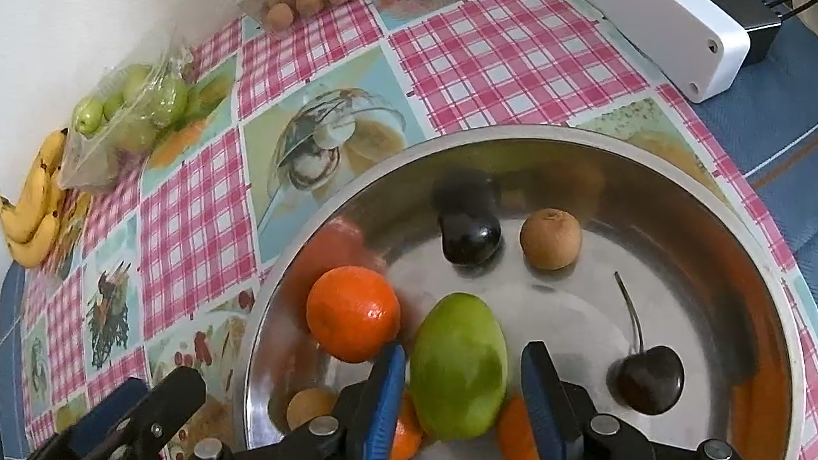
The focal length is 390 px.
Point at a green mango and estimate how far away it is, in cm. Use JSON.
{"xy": [457, 366], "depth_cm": 12.8}
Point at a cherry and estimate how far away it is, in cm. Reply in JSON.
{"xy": [648, 378], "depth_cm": 12.5}
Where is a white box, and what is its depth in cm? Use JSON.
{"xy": [663, 7], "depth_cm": 15.5}
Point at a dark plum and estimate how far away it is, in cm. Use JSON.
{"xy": [470, 233], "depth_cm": 15.6}
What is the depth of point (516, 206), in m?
0.170
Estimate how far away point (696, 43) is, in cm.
14.9
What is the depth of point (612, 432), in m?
0.073
